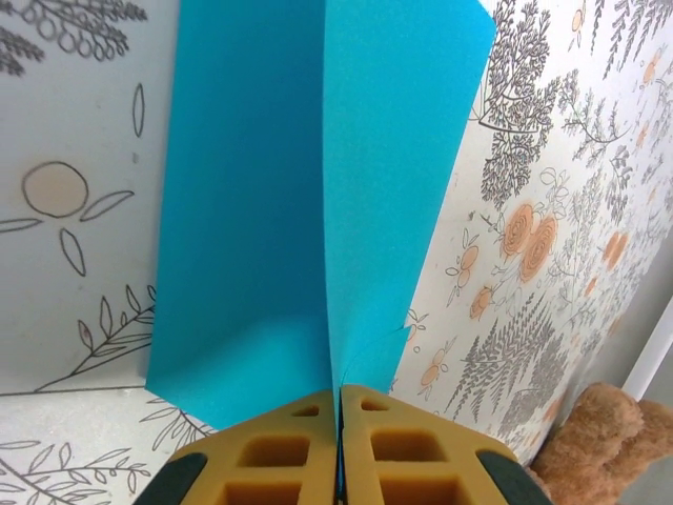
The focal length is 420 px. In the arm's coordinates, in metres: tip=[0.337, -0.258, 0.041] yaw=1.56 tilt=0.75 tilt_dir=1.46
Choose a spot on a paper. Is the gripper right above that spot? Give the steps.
Paper: at (317, 189)
Going straight down, the gripper lands at: (283, 358)
Gap right in the image ~ 0.014 m
Gap up in the image ~ 0.042 m
Image right, in the arm's axes = (cos(yaw), sin(yaw)) = (cos(1.56), sin(1.56)) = (0.011, 1.000)
Image up, in the arm's axes = (-sin(yaw), cos(yaw)) = (-1.000, 0.011)
Move = gap right * image right + gap up * image up = 0.014 * (0.011, 1.000) + 0.042 * (-1.000, 0.011) = (-0.042, 0.014) m
Target = tip + move = (0.337, -0.258) + (-0.042, 0.014) = (0.295, -0.244) m
Length of the move = sqrt((-0.042)**2 + 0.014**2) = 0.044 m
Lined up (within 0.02 m)? 0.044 >= 0.02, so no
